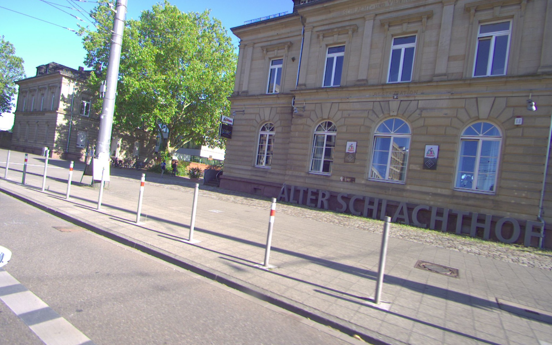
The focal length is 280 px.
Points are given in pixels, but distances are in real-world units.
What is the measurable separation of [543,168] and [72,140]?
42777 millimetres

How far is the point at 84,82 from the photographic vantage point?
35.0 metres

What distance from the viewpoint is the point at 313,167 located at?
1564 cm

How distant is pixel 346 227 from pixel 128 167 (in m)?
32.8

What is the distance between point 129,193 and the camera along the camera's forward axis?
1173 centimetres

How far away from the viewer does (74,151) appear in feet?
115

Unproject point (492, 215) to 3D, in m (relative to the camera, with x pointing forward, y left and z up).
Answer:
(10.62, -8.04, -1.26)

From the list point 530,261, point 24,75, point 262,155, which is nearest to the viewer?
point 530,261

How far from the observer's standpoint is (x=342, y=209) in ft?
44.4

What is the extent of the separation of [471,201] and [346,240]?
6.71 m

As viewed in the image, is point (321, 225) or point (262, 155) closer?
point (321, 225)

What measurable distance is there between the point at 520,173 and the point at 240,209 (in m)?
10.3

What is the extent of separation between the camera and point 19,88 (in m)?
41.9

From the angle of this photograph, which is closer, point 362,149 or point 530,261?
point 530,261

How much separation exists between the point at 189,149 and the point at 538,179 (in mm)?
70765

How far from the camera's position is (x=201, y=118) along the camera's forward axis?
34.8m

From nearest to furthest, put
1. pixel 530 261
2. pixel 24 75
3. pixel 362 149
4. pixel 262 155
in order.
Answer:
pixel 530 261
pixel 362 149
pixel 262 155
pixel 24 75

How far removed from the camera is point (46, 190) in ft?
32.9

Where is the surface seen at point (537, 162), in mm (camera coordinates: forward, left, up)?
(9978, -9152, 605)

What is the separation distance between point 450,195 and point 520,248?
2731 millimetres

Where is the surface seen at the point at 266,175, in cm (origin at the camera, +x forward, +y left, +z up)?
(1696, 64, 29)

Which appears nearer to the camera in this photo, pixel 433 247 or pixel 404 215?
pixel 433 247

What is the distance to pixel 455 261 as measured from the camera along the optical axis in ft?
21.4
